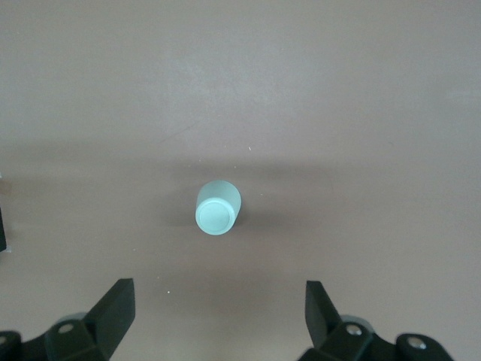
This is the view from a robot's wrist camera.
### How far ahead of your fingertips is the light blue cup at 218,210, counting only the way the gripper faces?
Roughly 250 millimeters ahead of the tips.

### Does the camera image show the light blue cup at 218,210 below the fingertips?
No.

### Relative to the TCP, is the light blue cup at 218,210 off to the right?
no

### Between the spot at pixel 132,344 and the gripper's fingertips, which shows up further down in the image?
The spot at pixel 132,344 is further down in the image.

